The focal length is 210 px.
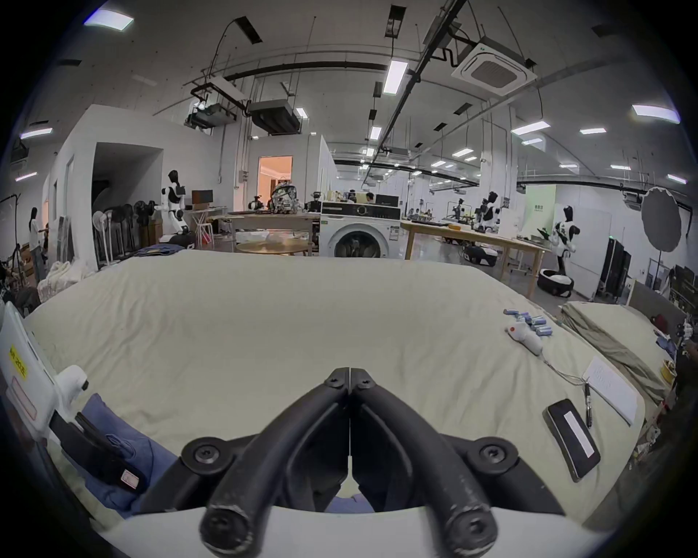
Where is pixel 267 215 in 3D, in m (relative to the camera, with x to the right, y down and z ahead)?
(-0.651, -0.508, 1.512)

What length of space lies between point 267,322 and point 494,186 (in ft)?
23.26

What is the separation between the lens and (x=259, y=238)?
78.57 inches

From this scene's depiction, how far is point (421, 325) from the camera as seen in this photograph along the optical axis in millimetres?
466

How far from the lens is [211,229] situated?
12.220 ft

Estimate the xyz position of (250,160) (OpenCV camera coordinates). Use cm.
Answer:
(-312.9, -378.1, 540.6)

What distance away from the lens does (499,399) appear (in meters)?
0.24

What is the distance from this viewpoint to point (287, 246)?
5.959 feet

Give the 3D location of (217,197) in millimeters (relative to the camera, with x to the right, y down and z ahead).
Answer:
(-3897, -2419, 5013)

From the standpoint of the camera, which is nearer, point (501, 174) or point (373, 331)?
point (373, 331)

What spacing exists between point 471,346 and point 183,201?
4.50 meters

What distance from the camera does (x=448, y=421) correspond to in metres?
0.22

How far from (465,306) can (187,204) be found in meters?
6.03

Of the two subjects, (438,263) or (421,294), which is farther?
(438,263)

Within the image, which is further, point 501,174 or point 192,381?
point 501,174

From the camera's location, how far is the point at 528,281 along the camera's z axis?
297.5cm

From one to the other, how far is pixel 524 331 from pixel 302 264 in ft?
2.74

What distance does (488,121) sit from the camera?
429.2cm

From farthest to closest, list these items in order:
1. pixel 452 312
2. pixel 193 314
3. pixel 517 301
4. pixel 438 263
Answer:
pixel 438 263 → pixel 517 301 → pixel 452 312 → pixel 193 314

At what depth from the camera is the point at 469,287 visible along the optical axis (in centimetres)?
72.9

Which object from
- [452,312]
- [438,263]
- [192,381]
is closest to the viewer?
[192,381]

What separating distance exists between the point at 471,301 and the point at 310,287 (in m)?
0.53

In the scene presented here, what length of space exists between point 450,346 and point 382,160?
836.9 cm
